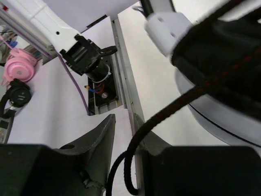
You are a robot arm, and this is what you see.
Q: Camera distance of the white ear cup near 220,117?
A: About 8.2 cm
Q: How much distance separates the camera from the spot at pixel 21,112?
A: About 63.4 cm
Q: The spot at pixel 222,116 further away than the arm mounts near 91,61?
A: No
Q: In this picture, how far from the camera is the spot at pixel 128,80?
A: About 45.0 cm
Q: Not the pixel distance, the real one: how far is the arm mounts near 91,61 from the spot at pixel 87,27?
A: About 37.0 cm
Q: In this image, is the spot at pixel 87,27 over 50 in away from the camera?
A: No
